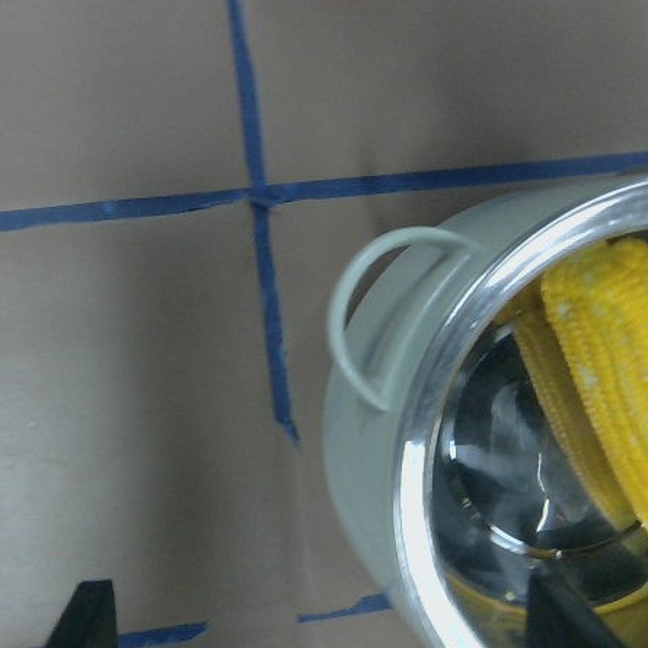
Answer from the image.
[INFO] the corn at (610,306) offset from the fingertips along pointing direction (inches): 6.4
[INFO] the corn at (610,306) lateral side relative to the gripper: right
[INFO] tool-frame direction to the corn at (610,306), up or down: up
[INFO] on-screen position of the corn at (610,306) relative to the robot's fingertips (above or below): above
